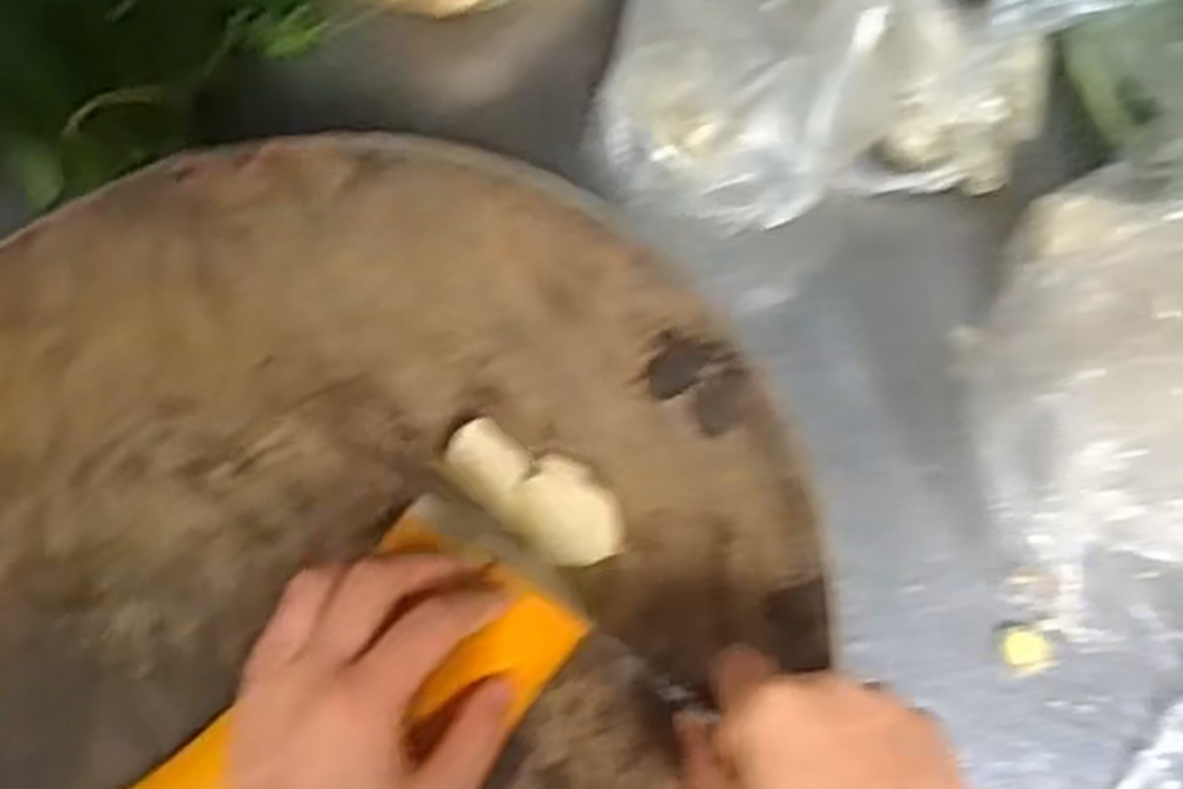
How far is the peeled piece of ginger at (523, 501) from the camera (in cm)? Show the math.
Edge pixels: (457, 429), (616, 556)
Actual size ≈ 9.1 cm
Size in pixels = sqrt((616 - 457)^2 + (556 - 429)^2) = 203 px
Focal length ≈ 1220 px
Distance from the camera = focal length * actual size / size in pixels = 1220 * 9.1 / 203 = 54.7 cm
